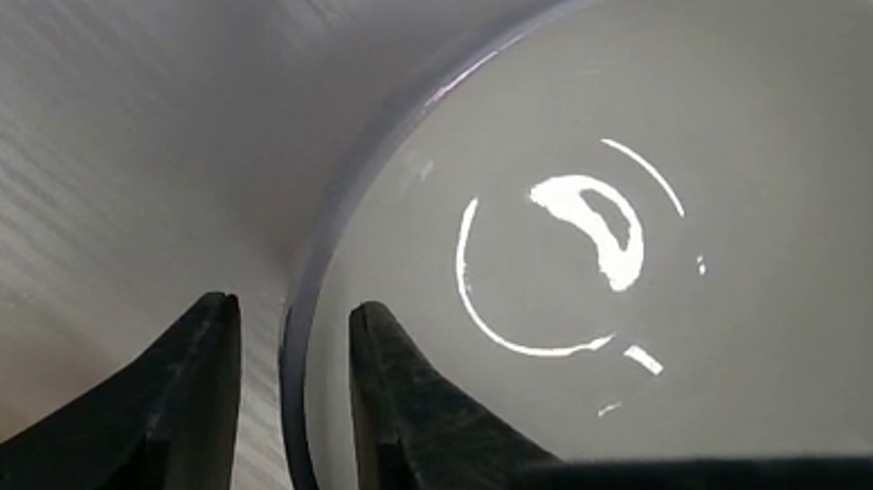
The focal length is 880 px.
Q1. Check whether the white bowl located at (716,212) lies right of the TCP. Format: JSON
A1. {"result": true}

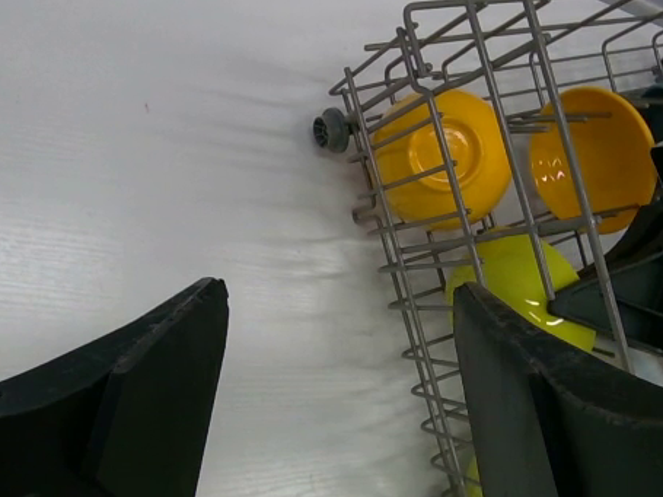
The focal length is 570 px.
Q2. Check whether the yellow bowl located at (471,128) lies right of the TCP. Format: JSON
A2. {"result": true}

